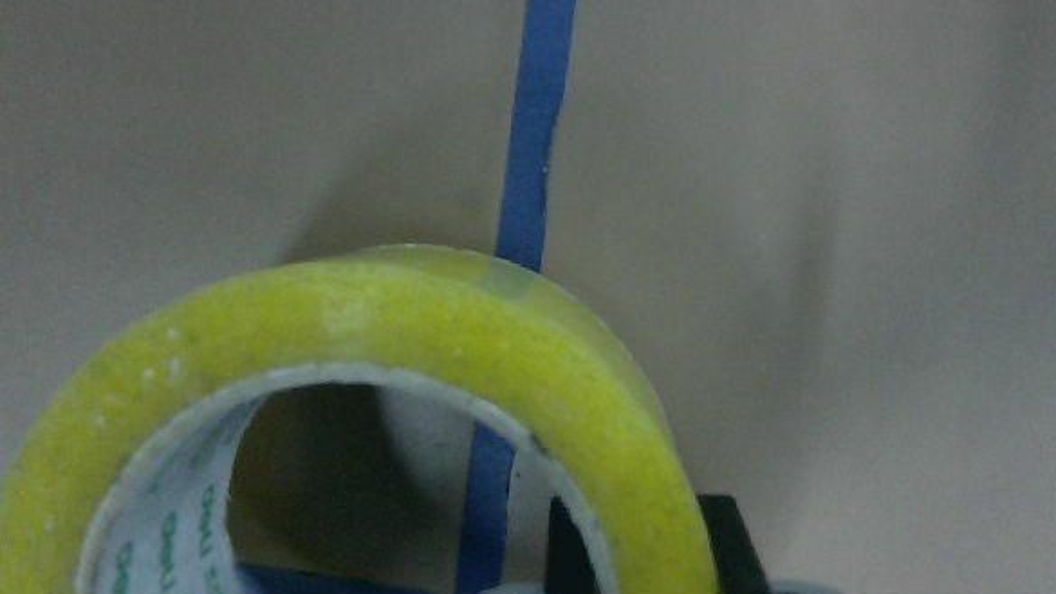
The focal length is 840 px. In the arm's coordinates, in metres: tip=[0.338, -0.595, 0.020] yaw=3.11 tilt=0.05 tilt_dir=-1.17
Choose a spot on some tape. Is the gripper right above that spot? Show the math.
Tape: at (118, 578)
Spot straight below the gripper: (643, 550)
Offset right in the image ≈ -0.085 m
Offset up in the image ≈ 0.008 m, ignoring height (the point only appears below the landing spot because of the viewpoint)
Image right, in the arm's axes = (cos(yaw), sin(yaw)) = (cos(3.11), sin(3.11)) = (-1.000, 0.032)
Image up, in the arm's axes = (-sin(yaw), cos(yaw)) = (-0.032, -1.000)
Move = offset right * image right + offset up * image up = -0.085 * (-1.000, 0.032) + 0.008 * (-0.032, -1.000) = (0.085, -0.011) m
New position = tip + move = (0.338, -0.595) + (0.085, -0.011) = (0.423, -0.606) m
Length of the move = sqrt(0.085^2 + (-0.011)^2) = 0.086 m
Lined up (within 0.02 m)? 0.086 >= 0.02, so no
